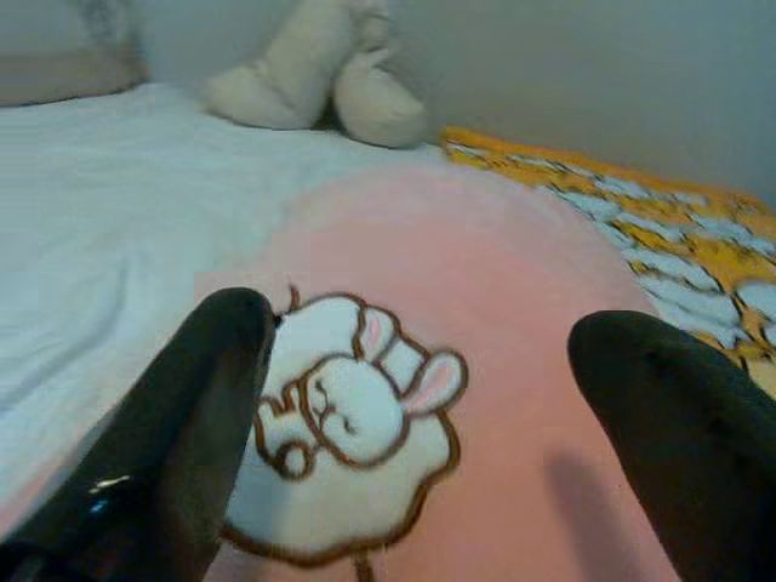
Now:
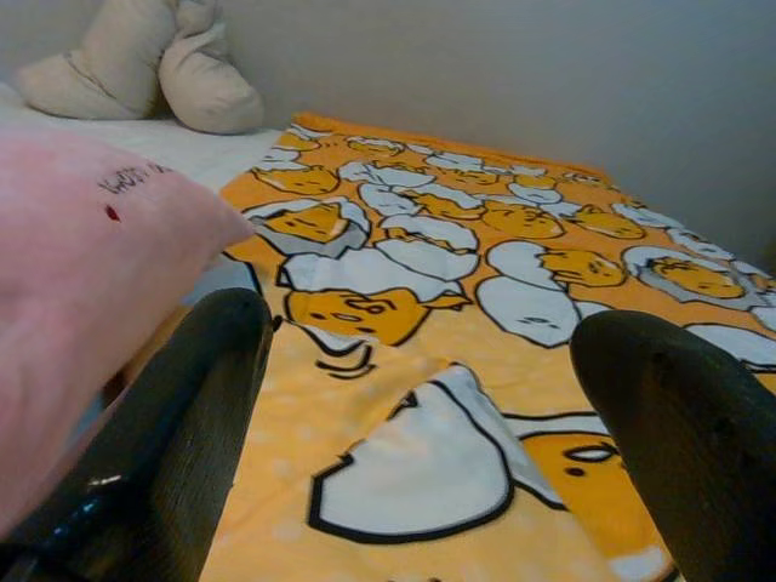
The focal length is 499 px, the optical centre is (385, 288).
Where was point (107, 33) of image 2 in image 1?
[295, 46]
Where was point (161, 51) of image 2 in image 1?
[341, 65]
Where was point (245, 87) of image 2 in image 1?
[416, 102]
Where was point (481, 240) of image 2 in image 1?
[717, 278]
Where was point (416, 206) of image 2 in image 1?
[628, 238]
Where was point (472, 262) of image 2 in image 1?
[730, 304]
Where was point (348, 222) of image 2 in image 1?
hidden
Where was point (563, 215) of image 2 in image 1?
[768, 251]
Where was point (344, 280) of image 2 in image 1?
hidden
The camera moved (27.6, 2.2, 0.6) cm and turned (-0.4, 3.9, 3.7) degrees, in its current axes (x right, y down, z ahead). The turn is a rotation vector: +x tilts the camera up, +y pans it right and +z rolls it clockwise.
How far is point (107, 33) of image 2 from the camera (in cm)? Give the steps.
Same point in image 1: (295, 46)
Lens distortion: small
With the camera's turn undone = (295, 46) rotated by (0.4, -3.9, -3.7) degrees = (243, 45)
Parallax in x = 243 - 107 = 136 px
Pixels from centre = 243 - 385 = -142 px
Depth = (focal length * move right - pixels from centre * move ahead) / parallax = (499 * 27.6 - (-142) * 0.6) / 136 = (13772.4 - (-85.2)) / 136 = 13857.6 / 136 = 101.9 cm
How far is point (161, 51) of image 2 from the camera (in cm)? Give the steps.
Same point in image 1: (341, 65)
Lens distortion: small
With the camera's turn undone = (341, 65) rotated by (0.4, -3.9, -3.7) degrees = (292, 63)
Parallax in x = 292 - 161 = 131 px
Pixels from centre = 292 - 385 = -93 px
Depth = (focal length * move right - pixels from centre * move ahead) / parallax = (499 * 27.6 - (-93) * 0.6) / 131 = (13772.4 - (-55.8)) / 131 = 13828.2 / 131 = 105.6 cm
